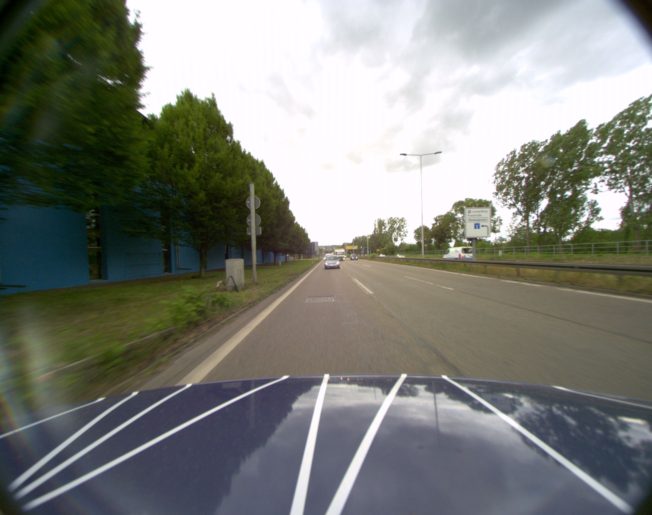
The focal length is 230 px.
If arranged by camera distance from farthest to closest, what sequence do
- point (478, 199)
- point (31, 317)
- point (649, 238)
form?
point (478, 199)
point (649, 238)
point (31, 317)

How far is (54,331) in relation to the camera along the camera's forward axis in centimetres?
541

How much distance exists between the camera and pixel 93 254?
15965 mm

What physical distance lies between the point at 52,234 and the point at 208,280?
822cm

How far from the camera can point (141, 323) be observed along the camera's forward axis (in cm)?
600

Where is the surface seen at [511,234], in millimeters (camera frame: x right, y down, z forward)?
(34669, -4759, 43194)

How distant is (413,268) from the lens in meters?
22.2

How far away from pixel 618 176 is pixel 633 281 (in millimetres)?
26794

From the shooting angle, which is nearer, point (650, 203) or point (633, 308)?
point (633, 308)

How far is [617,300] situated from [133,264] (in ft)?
86.5

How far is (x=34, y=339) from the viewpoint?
495 centimetres

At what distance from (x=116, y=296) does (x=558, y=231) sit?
4573 centimetres

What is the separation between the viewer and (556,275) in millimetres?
9782

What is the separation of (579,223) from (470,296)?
42697 mm

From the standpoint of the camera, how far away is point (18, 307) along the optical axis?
8.88 m

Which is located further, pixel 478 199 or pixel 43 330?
pixel 478 199

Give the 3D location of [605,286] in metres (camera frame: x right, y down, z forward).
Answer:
(9.38, 0.87, 7.71)

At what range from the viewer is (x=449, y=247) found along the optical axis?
74943 mm

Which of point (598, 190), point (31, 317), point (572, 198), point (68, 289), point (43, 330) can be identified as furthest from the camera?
point (572, 198)

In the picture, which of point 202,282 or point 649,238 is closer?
point 202,282

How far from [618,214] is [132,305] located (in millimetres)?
41294

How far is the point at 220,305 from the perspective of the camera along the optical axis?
651cm

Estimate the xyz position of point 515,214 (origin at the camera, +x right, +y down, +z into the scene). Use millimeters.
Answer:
(30700, -7375, 37464)
